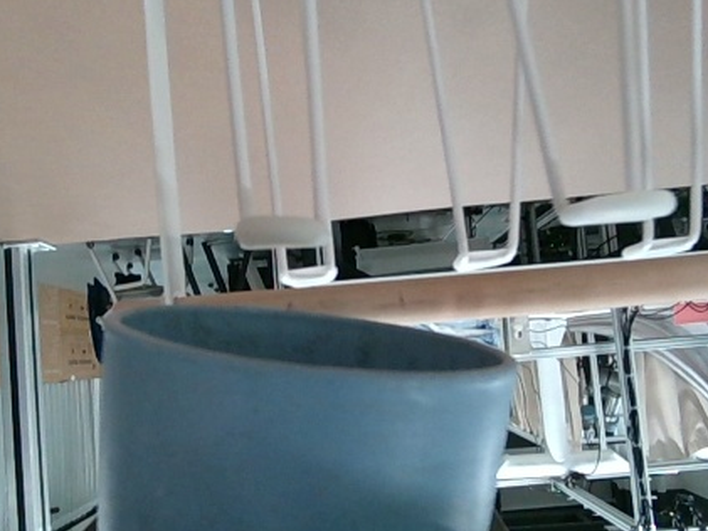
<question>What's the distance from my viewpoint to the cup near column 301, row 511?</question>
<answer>approximately 8.8 cm</answer>
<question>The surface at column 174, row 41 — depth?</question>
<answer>approximately 37.3 cm</answer>
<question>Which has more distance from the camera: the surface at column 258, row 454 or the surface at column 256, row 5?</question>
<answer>the surface at column 256, row 5</answer>
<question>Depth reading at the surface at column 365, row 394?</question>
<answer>approximately 8.7 cm</answer>
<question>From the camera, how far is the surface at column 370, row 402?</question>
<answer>approximately 8.8 cm</answer>
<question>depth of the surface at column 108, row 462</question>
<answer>approximately 10.1 cm</answer>
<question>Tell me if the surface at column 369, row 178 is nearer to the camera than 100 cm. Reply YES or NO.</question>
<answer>YES</answer>
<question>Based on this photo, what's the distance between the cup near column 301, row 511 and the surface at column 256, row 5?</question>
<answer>approximately 30.1 cm</answer>
